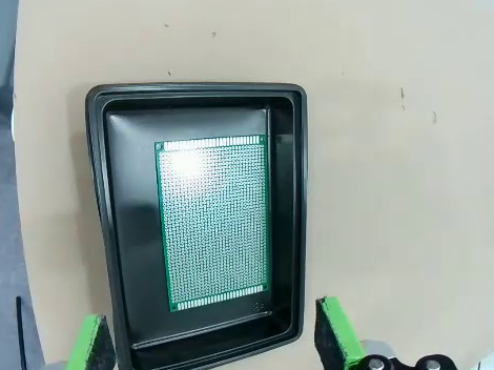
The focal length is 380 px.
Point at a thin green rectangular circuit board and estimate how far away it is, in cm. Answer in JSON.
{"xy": [212, 179], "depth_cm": 25.6}
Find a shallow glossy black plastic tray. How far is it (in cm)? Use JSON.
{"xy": [161, 343], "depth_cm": 25.9}
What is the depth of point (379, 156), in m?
0.32
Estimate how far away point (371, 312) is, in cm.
35.2
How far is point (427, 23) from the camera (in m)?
0.32
